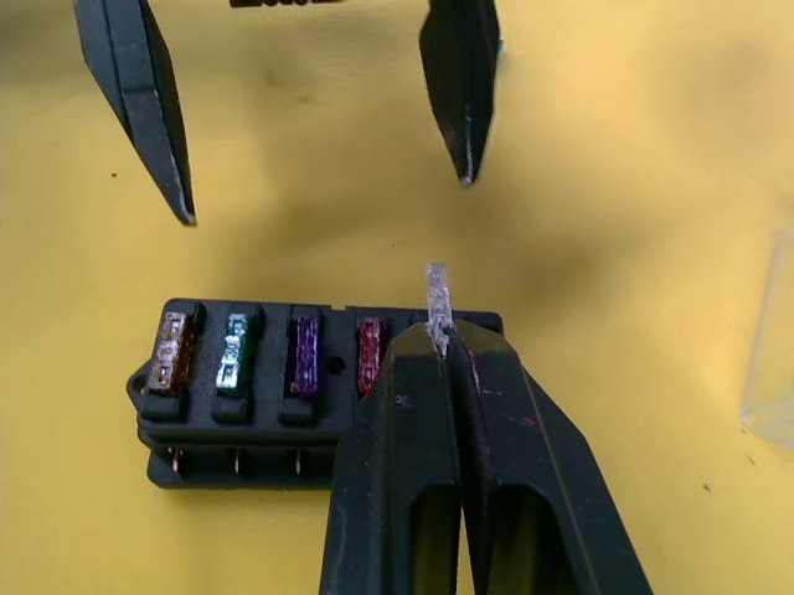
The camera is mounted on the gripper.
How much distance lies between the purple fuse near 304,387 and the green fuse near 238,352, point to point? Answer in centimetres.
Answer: about 1.9 centimetres
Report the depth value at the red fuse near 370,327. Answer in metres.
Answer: about 0.125 metres
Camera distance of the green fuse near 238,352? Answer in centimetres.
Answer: about 11.9 centimetres
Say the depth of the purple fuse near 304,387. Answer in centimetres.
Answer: about 11.6 centimetres
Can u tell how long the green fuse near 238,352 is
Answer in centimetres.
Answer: about 2.1 centimetres
